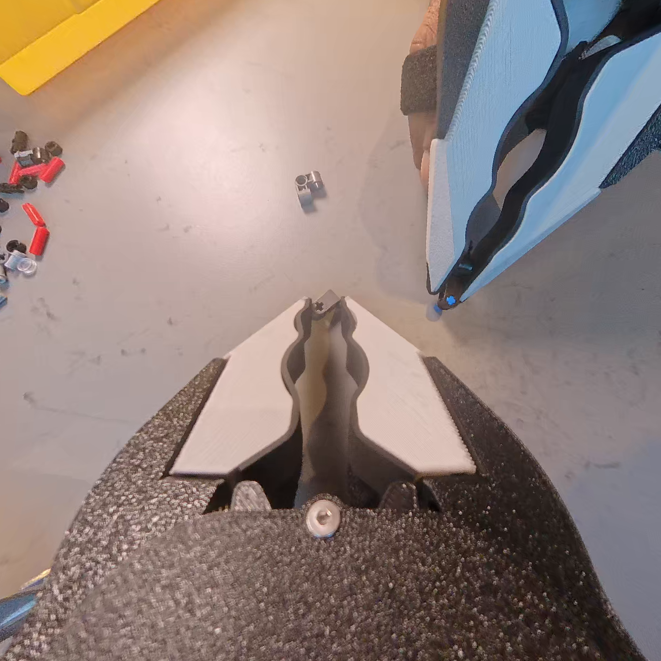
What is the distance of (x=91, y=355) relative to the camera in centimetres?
15.2

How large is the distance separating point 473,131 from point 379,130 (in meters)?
0.096

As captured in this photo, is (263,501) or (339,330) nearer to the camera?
(263,501)

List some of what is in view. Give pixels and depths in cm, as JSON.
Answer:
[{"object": "yellow bin", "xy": [57, 22], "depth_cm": 16.8}, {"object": "black connector", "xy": [450, 300], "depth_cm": 13.8}]

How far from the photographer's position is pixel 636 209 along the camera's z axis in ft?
0.536

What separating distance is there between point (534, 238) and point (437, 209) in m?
0.041

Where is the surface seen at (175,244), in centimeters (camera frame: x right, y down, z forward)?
(-8.8, -4.9, 16.7)

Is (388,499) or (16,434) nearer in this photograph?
(388,499)

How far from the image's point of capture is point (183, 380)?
0.149 meters

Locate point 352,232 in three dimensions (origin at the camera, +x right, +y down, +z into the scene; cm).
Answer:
(1.2, -5.5, 16.6)

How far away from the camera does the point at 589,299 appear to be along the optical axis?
0.152 m

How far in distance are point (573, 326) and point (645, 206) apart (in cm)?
8.6

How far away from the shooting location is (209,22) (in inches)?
8.06

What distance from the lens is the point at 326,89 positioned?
0.621 feet

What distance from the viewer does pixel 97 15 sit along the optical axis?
0.188 meters

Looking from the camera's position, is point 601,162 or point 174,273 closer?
point 601,162

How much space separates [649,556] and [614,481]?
0.099 ft

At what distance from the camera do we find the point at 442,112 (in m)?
0.102
